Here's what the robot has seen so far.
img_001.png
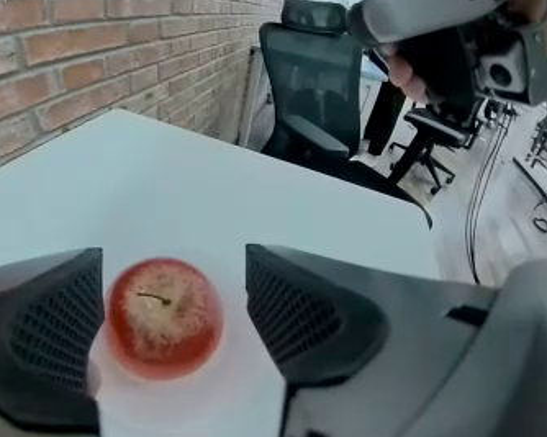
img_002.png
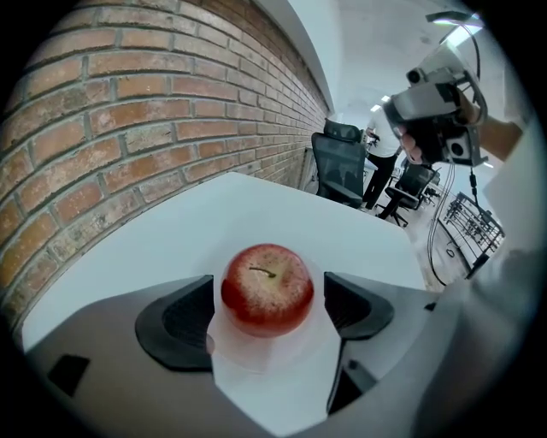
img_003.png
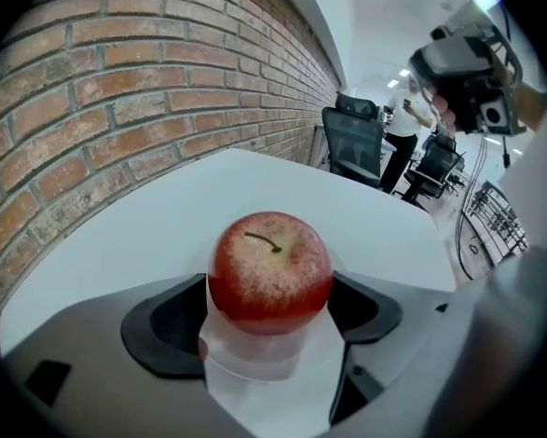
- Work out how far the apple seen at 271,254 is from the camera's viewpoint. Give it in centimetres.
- 7.9 centimetres.
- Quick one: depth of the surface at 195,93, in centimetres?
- I'd estimate 23.1 centimetres.
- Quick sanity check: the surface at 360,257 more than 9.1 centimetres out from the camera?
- yes
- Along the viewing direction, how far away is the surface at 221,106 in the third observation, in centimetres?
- It's 31.1 centimetres away.
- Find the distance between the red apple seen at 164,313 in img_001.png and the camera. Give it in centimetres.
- It's 13.4 centimetres away.
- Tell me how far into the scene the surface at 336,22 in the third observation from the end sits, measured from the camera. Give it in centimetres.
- Maybe 88.9 centimetres.
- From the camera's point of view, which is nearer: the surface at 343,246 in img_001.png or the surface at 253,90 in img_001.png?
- The surface at 343,246 in img_001.png sits closer.
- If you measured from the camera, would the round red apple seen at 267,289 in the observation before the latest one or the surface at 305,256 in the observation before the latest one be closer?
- The round red apple seen at 267,289 in the observation before the latest one, by the look of it.
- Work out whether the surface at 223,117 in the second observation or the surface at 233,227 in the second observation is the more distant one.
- The surface at 223,117 in the second observation.
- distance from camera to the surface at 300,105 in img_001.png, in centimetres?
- Estimated at 93.7 centimetres.
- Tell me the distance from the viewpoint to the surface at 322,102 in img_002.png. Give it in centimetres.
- About 139.6 centimetres.
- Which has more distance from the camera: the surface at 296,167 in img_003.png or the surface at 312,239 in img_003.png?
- The surface at 296,167 in img_003.png is further away.
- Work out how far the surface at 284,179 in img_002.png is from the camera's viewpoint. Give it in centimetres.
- Somewhere near 101.4 centimetres.
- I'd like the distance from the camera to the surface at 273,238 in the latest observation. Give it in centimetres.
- Somewhere near 8.5 centimetres.
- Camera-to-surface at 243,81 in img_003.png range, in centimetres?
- It's roughly 32.2 centimetres from the lens.
